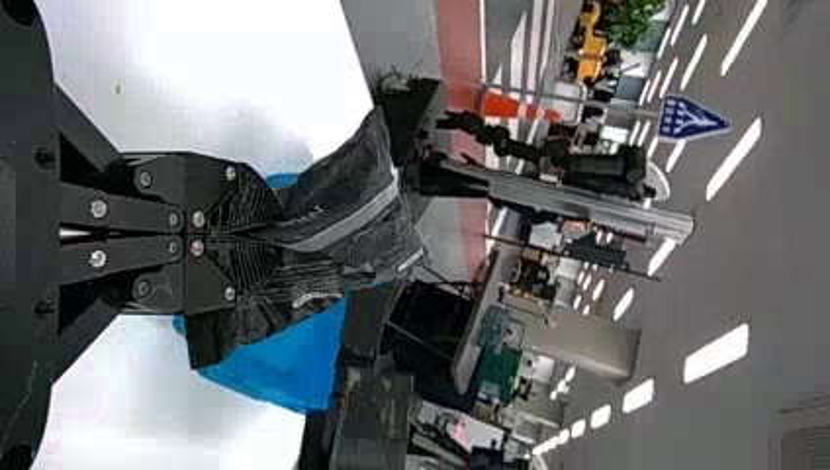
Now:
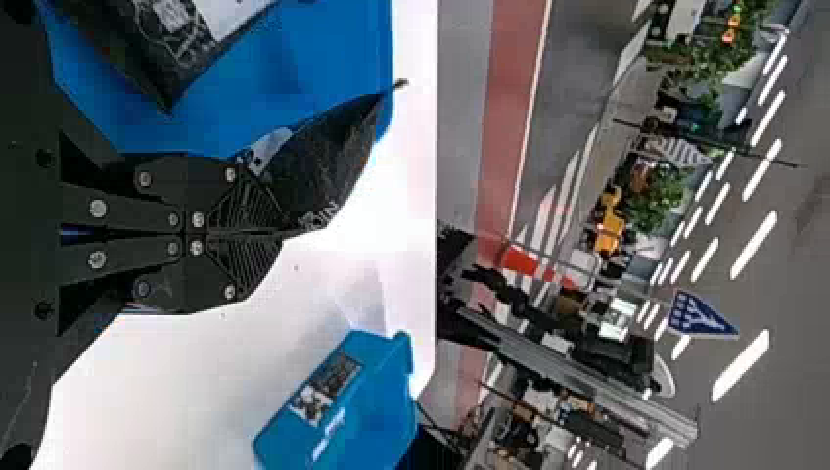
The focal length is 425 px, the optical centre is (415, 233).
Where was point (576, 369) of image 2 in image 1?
[567, 192]
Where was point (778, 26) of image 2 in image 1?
out of view
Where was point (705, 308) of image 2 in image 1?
[695, 108]
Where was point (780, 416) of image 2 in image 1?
[770, 198]
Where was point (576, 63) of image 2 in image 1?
out of view
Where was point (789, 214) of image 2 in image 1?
out of view
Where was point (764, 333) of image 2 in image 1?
[756, 123]
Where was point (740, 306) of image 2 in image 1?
[732, 101]
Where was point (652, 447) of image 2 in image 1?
[653, 252]
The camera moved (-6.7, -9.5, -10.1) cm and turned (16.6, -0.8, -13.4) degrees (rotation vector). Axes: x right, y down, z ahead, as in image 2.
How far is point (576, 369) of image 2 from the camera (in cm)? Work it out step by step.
Match in image 1: (567, 192)
Lens distortion: small
With the camera's turn undone = (567, 192) rotated by (-16.6, 0.8, 13.4) degrees = (569, 354)
Parallax in y = 354 − 369 = -15 px
Pixels from centre = 354 − 233 = 121 px
Depth = (focal length × move down − pixels from centre × move ahead) / parallax = (425 × (-9.5) − 121 × (-10.1)) / (-15) = (-4037.5 − (-1222.1)) / (-15) = -2815.4 / (-15) = 187.7 cm
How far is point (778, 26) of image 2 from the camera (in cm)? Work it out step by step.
Match in image 1: out of view, so can't triangulate
Depth by eye ≈ 954.1 cm
